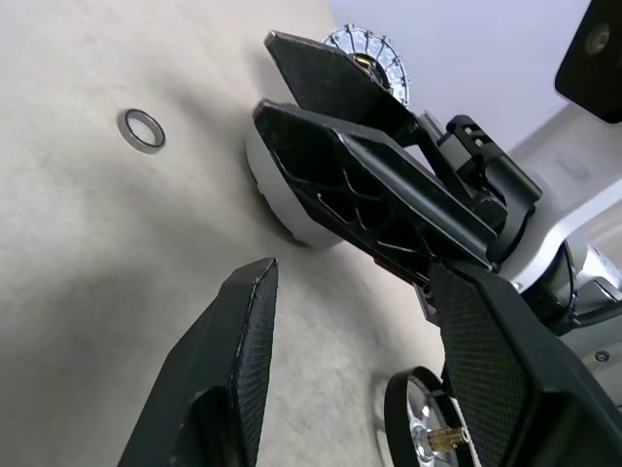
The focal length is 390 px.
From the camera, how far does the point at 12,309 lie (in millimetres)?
95

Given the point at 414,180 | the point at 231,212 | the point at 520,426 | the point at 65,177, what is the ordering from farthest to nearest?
1. the point at 231,212
2. the point at 65,177
3. the point at 414,180
4. the point at 520,426

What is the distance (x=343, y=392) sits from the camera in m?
0.19

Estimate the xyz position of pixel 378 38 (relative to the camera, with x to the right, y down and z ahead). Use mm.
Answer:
(61, -178, 342)

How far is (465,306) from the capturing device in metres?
0.08

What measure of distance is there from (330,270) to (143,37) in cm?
16.6

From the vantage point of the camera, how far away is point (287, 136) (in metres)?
0.09

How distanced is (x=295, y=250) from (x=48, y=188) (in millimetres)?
124

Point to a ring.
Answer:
[142,129]

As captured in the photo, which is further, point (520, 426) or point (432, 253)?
point (432, 253)

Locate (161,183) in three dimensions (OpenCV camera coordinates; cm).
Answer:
(-6.2, -2.2, 16.0)

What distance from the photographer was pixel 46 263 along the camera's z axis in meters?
0.11

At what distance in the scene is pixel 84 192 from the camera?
0.421 ft

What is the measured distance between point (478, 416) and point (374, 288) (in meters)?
0.21

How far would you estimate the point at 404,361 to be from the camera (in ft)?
0.87

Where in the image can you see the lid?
(274,190)

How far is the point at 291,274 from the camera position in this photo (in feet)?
0.66

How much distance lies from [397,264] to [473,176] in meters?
0.05

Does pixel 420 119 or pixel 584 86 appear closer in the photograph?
pixel 584 86
